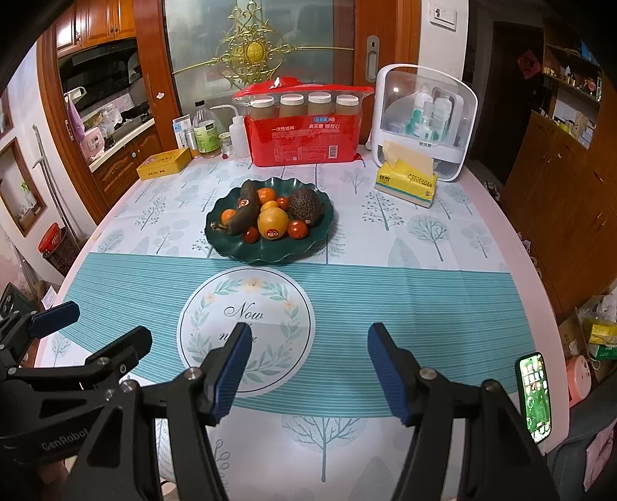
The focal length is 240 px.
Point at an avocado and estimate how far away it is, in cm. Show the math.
Pixel: (305, 206)
Edges: (288, 197), (324, 214)
Size in pixels = √((324 - 288)² + (214 - 197)²) = 40 px
Real size ≈ 6.9 cm
Distance from the camera = focal length × real size / size in pixels = 240 × 6.9 / 40 = 41.4 cm
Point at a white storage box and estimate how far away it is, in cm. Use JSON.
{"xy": [424, 123], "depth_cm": 46.0}
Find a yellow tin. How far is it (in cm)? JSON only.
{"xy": [164, 164], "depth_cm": 59.0}
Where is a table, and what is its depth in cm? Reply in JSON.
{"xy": [498, 216], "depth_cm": 46.2}
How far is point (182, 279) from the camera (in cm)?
36.2
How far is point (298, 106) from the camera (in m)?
0.46
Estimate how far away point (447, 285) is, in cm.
34.2
